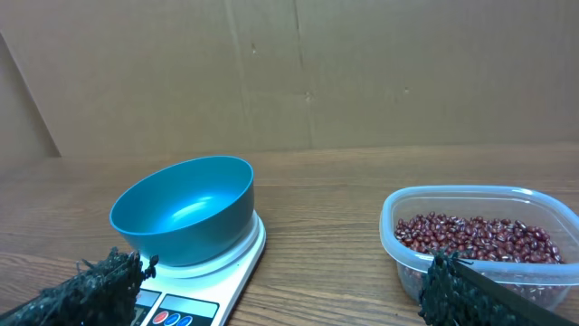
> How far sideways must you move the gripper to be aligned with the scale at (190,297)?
For the fingers to line up with the scale at (190,297), the hand should shift 10.1 centimeters left.
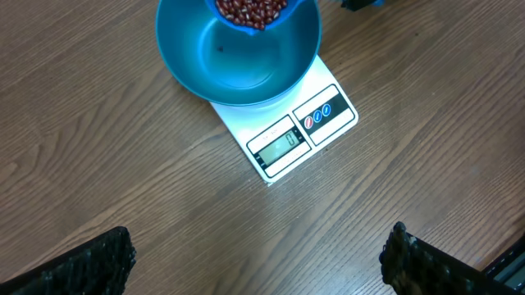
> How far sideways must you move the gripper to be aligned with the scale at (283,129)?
For the fingers to line up with the scale at (283,129), the hand should shift 2.6 centimeters right.
